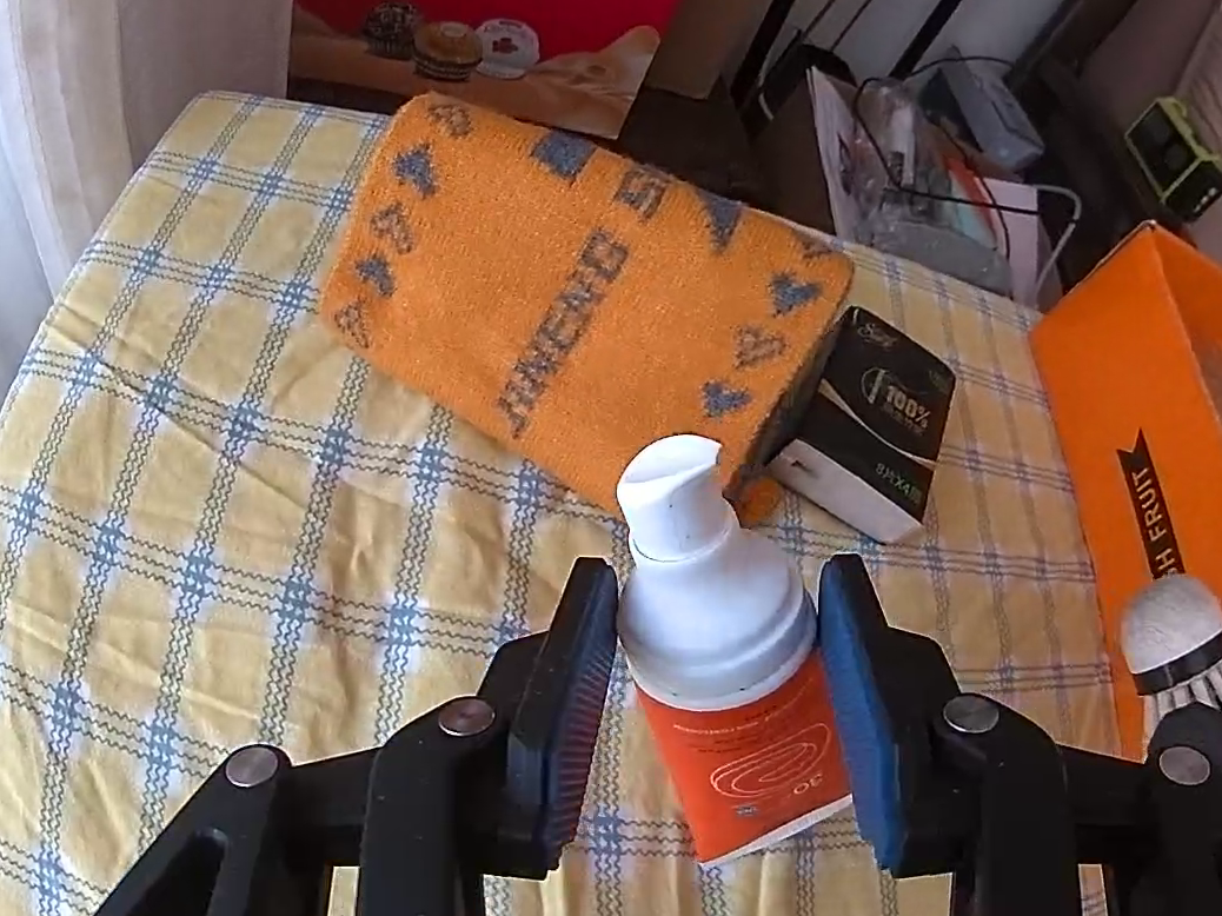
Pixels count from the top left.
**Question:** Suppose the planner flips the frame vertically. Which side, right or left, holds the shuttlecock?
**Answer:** right

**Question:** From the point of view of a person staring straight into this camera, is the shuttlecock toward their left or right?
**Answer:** left

